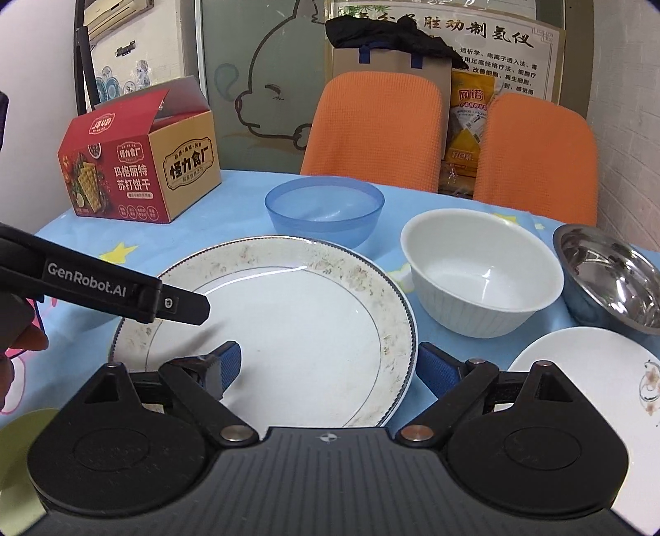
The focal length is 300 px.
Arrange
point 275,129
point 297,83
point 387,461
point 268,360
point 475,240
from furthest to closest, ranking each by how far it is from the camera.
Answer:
point 275,129, point 297,83, point 475,240, point 268,360, point 387,461

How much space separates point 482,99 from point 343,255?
1056 millimetres

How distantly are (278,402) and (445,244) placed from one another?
165 millimetres

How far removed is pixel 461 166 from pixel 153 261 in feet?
3.38

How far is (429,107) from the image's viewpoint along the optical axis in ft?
2.11

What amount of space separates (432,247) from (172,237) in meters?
0.25

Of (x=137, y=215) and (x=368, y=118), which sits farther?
(x=368, y=118)

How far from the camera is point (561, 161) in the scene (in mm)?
594

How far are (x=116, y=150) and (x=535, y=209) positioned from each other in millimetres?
865

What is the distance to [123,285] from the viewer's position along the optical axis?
0.11m

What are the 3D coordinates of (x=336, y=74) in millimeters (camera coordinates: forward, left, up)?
(935, -25, 688)

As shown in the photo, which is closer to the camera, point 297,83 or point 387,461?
point 387,461

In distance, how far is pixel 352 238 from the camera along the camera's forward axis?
0.23 m

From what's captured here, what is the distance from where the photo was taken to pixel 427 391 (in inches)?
6.10

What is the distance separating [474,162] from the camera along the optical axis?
964mm

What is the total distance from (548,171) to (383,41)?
65.7 cm

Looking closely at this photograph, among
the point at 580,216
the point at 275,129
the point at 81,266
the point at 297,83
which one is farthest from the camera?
the point at 275,129

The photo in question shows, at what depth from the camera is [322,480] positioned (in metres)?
0.04

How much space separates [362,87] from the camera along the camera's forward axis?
0.70 metres

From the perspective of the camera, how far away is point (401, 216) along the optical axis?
0.31m

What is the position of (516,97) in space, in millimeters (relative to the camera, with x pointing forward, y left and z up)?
(592, -479, 439)

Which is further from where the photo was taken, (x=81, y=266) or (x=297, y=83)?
(x=297, y=83)

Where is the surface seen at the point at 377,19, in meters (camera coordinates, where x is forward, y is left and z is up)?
(0.896, -0.185, 0.970)
